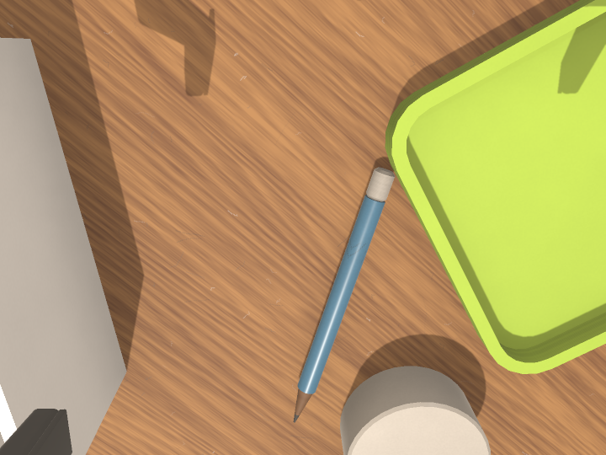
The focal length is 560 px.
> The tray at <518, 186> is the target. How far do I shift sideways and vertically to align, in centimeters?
right 6.5 cm, up 2.6 cm
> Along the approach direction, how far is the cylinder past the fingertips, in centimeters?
7.8 cm
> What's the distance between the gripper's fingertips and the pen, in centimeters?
9.4 cm
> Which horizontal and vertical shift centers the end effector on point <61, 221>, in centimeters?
left 8.7 cm, up 1.8 cm
